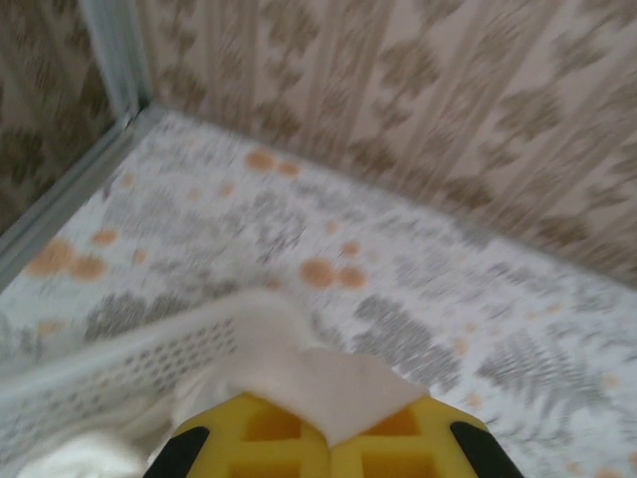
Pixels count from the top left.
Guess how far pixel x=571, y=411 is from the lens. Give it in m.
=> 0.414
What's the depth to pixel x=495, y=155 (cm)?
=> 47.5
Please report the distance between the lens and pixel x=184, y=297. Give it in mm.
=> 400
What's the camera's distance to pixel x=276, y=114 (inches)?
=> 20.9
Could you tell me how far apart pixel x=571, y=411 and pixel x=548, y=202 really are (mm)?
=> 252
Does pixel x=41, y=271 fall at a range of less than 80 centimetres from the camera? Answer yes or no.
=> yes
